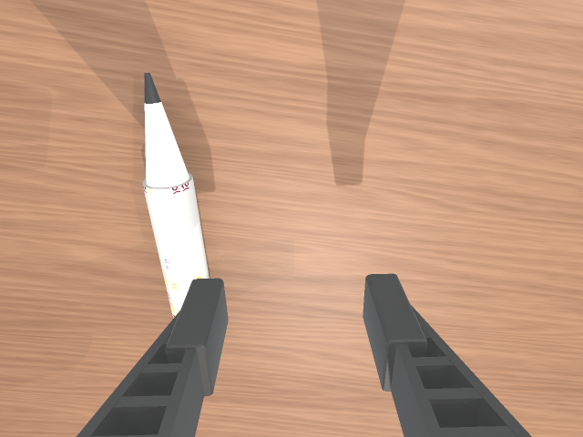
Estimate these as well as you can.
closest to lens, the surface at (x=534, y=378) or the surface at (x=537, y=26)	the surface at (x=537, y=26)
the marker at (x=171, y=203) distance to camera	5.5 inches
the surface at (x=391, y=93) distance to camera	5.6 inches
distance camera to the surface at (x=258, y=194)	6.2 inches
